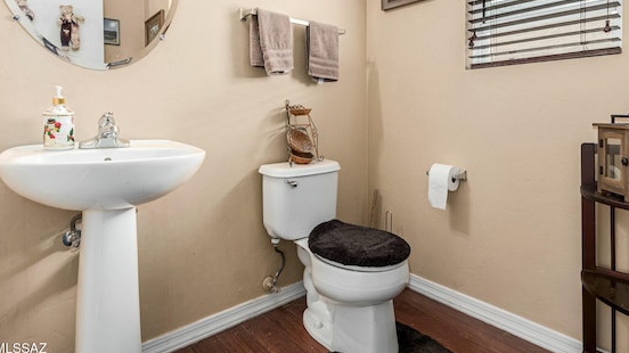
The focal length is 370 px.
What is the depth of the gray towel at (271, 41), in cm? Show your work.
Opposite edges: (269, 10), (270, 75)
True size: about 30.1 cm
Size in pixels = sqrt((270 - 269)^2 + (75 - 10)^2) = 65 px
Distance = focal length * true size / size in pixels = 370 * 30.1 / 65 = 171.3 cm
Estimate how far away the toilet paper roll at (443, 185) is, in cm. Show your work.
Opposite edges: (444, 163), (444, 210)
True size: about 22.4 cm
Size in pixels = 210 - 163 = 47 px
Distance = focal length * true size / size in pixels = 370 * 22.4 / 47 = 176.3 cm
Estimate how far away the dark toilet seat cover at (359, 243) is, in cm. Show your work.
Opposite edges: (308, 234), (408, 258)
True size: about 40.1 cm
Size in pixels = sqrt((408 - 308)^2 + (258 - 234)^2) = 103 px
Distance = focal length * true size / size in pixels = 370 * 40.1 / 103 = 144.0 cm
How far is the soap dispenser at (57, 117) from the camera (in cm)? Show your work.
Opposite edges: (59, 85), (59, 149)
True size: about 20.5 cm
Size in pixels = 149 - 85 = 64 px
Distance = focal length * true size / size in pixels = 370 * 20.5 / 64 = 118.5 cm
